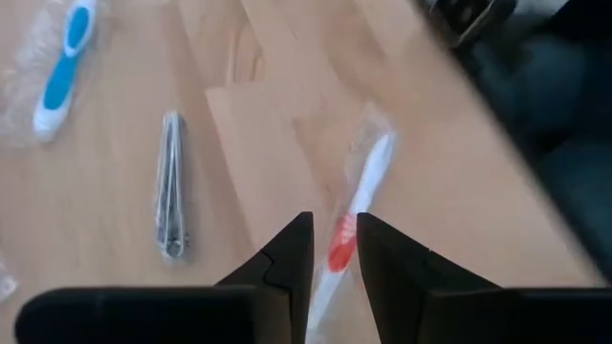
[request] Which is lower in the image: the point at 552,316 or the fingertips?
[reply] the point at 552,316
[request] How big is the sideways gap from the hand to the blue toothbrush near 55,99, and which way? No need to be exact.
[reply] 0.15 m to the left
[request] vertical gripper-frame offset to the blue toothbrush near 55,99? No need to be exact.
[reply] 0.04 m up
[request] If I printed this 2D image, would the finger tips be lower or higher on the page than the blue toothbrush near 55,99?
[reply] lower
